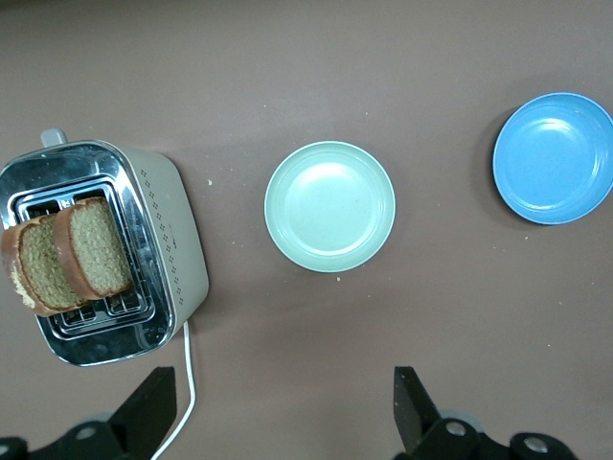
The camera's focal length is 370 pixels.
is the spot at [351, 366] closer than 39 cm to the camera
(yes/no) No
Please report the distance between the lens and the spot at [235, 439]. Looks like 63.3 cm.
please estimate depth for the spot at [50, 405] Its depth is about 61.8 cm.
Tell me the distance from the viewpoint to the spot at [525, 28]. 55.9 cm or so.
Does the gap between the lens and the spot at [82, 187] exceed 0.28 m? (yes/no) Yes
